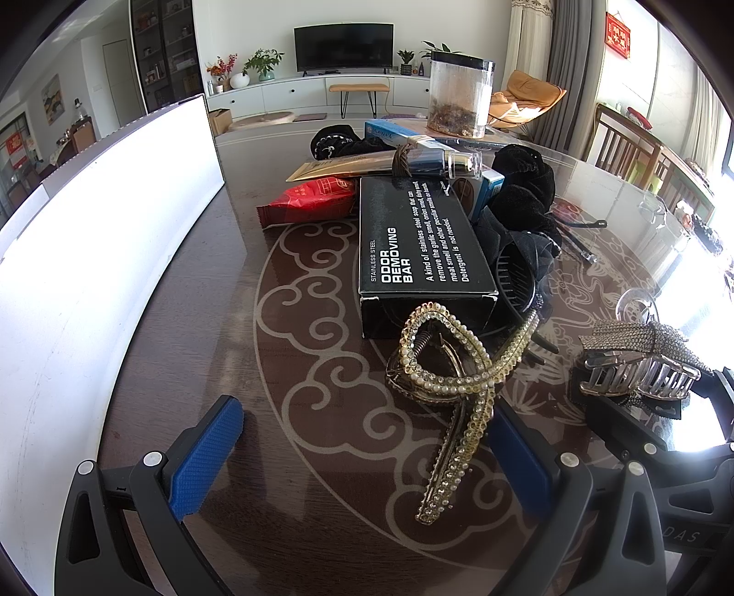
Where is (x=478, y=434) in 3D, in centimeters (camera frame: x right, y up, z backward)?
(4.2, -4.1, -8.7)

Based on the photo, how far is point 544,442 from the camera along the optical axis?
0.227 feet

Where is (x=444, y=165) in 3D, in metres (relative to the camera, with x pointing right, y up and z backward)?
(0.053, 0.096, -0.154)

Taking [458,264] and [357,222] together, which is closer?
[458,264]

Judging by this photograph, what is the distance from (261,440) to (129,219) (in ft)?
0.490

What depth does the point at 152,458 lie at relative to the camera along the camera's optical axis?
5.9 centimetres

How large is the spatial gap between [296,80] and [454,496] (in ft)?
9.507

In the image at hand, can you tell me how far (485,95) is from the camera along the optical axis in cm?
25.5

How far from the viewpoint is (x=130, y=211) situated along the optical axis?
0.121 m

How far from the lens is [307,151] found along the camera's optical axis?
0.283 m

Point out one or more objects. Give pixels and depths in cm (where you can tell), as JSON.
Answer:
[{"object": "pearl hair clip", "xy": [453, 380], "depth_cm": 9.4}, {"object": "black box", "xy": [422, 247], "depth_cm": 12.3}, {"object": "white bin", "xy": [92, 256]}]

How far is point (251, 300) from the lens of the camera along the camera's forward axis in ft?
0.497

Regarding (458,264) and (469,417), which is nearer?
(469,417)

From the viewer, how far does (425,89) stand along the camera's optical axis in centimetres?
188.3

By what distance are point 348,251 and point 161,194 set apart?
14.2cm

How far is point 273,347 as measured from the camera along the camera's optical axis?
133mm

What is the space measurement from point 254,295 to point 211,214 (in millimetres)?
116
